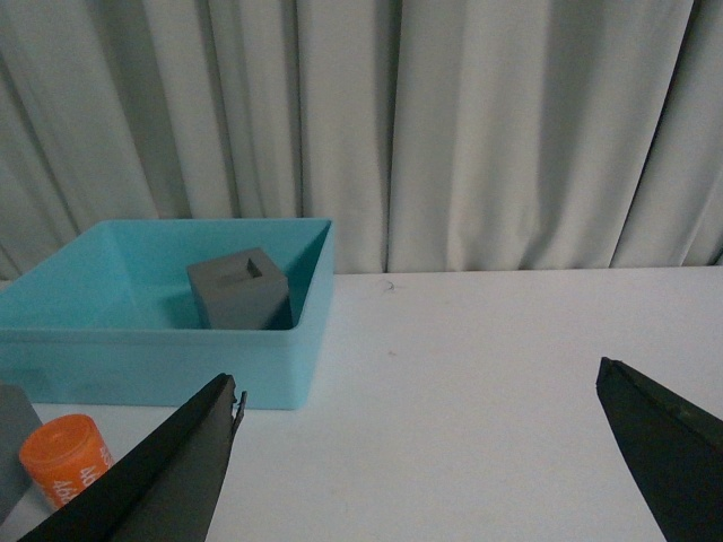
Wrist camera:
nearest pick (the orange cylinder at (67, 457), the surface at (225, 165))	the orange cylinder at (67, 457)
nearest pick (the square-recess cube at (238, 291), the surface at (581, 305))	the square-recess cube at (238, 291)
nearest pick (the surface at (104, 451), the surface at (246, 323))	the surface at (104, 451)
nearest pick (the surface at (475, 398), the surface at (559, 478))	the surface at (559, 478)
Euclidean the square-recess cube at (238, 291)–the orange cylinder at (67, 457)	8.4 inches
